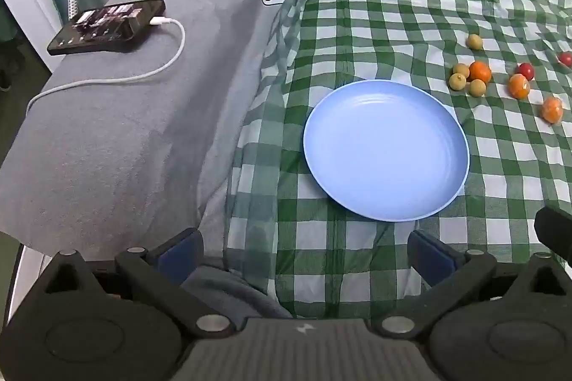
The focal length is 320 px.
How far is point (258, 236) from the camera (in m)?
0.30
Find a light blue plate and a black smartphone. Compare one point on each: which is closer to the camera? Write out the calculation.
Light blue plate: pixel (385, 149), depth ~ 37.0 cm
Black smartphone: pixel (119, 26), depth ~ 26.7 cm
Compare the depths: 26.7 < 37.0
Closer to the camera: black smartphone
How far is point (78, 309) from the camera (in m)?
0.05
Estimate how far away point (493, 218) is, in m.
0.32
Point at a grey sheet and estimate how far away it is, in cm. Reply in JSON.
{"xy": [105, 169], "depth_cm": 21.9}
